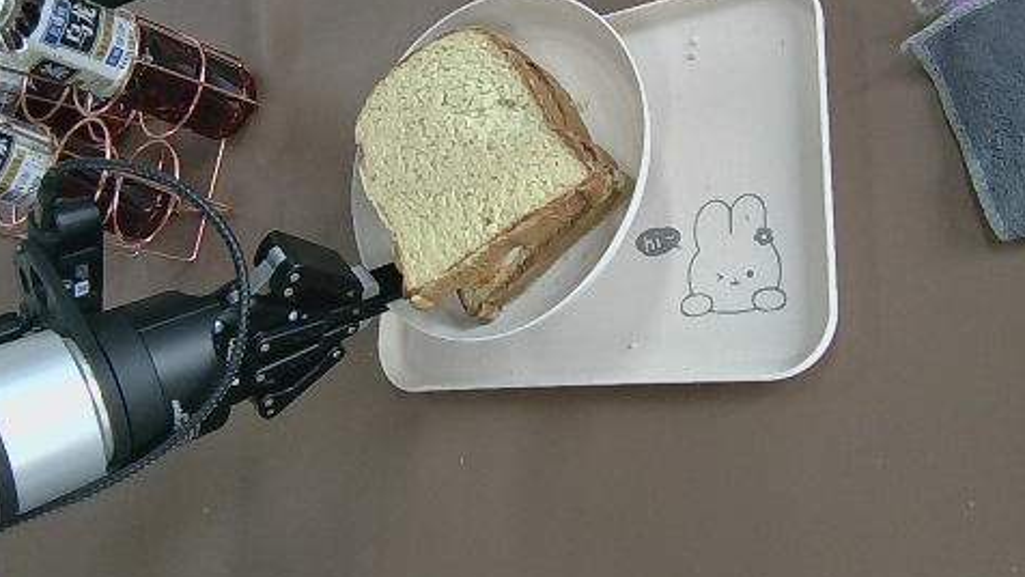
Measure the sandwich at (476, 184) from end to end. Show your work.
Real size ≈ 14.4 cm
Opposite edges: (383, 81), (549, 264)
Size in the image = √((549 - 383)² + (264 - 81)²) = 247 px
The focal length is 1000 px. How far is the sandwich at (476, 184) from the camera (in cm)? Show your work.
Distance = focal length × real size / size in the image = 1000 × 14.4 / 247 = 58.3 cm
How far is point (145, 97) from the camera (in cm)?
75.6
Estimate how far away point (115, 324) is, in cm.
44.3
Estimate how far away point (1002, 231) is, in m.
0.441
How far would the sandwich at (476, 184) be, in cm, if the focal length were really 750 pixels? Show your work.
Distance = focal length × real size / size in the image = 750 × 14.4 / 247 = 43.7 cm
